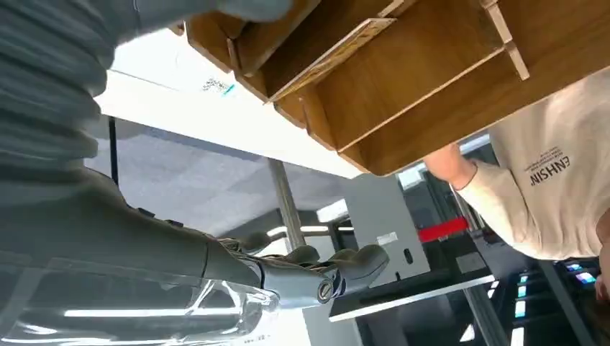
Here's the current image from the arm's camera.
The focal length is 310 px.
nearer item, the surface at [571, 48] vs the surface at [314, 92] ... the surface at [571, 48]
farther from lens, the surface at [578, 25] or the surface at [393, 279] ... the surface at [393, 279]
spatial distance the surface at [314, 92] to the surface at [393, 279] ... 88.7 centimeters
the surface at [434, 116] distance to camera ... 18.4 centimeters
real distance the surface at [434, 116] to the surface at [578, 25] ... 7.4 centimeters
estimated depth of the surface at [492, 76] ... 16.5 centimeters
